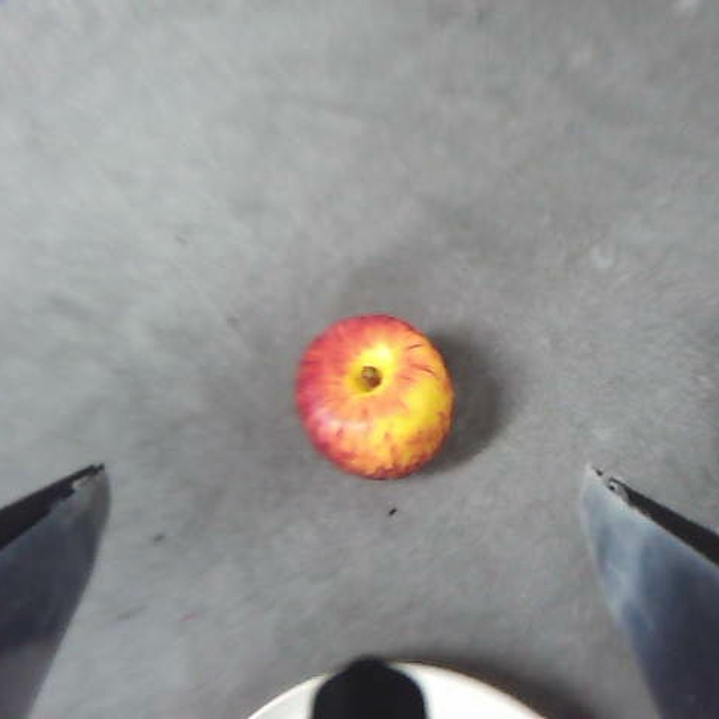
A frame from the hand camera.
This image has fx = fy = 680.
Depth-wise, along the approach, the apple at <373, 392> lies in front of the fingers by 14.0 centimetres.
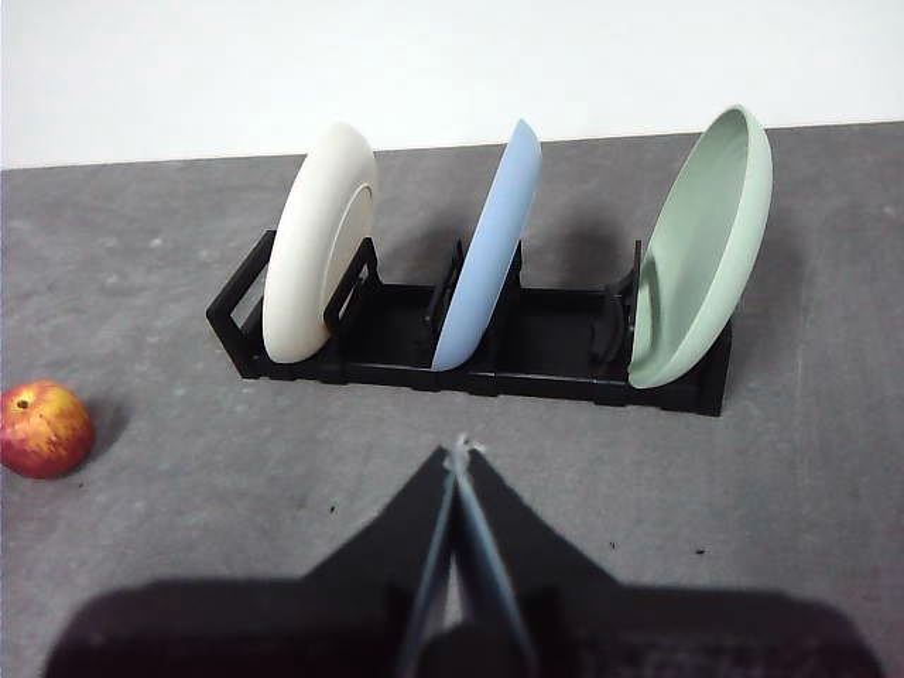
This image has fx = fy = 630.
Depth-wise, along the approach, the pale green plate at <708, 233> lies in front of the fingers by 33.6 centimetres.
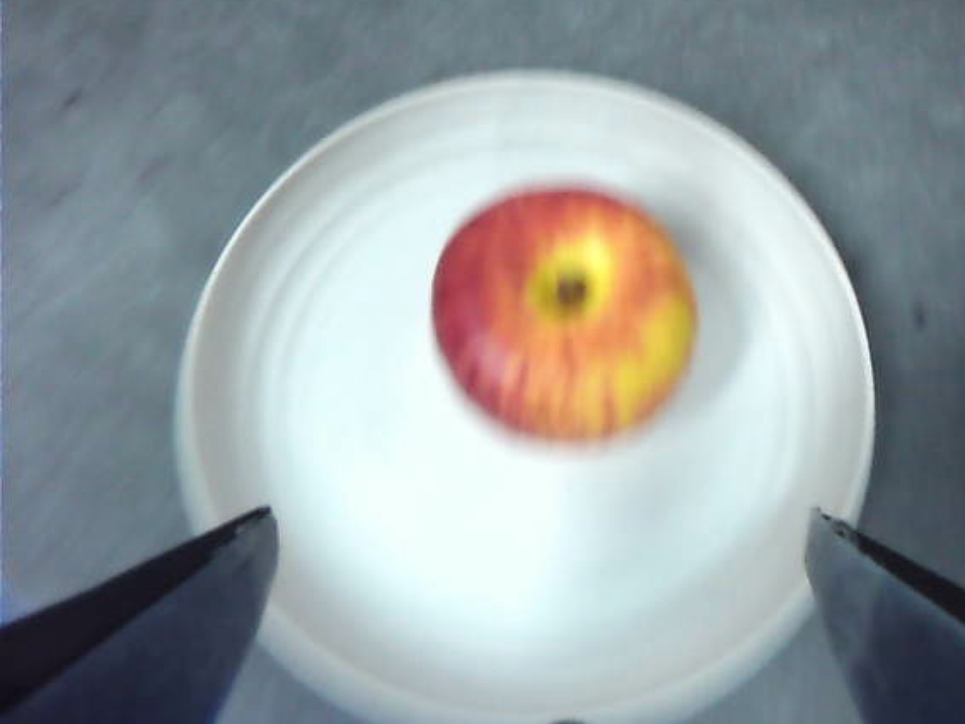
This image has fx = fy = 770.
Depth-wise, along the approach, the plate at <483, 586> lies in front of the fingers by 8.2 centimetres.
